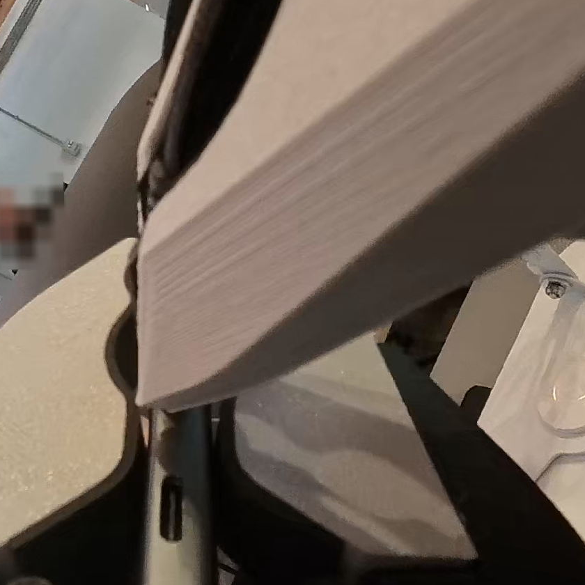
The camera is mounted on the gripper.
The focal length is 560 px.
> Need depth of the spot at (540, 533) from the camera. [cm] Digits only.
7.2
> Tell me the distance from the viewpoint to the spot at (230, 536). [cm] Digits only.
7.5
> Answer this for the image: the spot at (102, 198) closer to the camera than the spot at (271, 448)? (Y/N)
N
